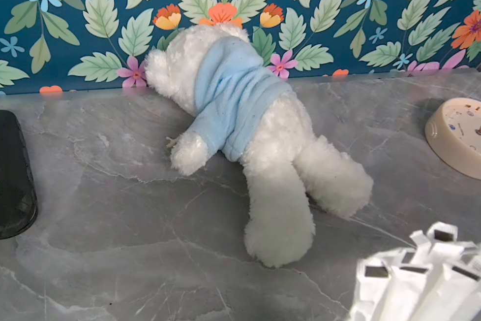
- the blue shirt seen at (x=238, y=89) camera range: 37.4 centimetres
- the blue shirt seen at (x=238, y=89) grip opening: 9.2 centimetres
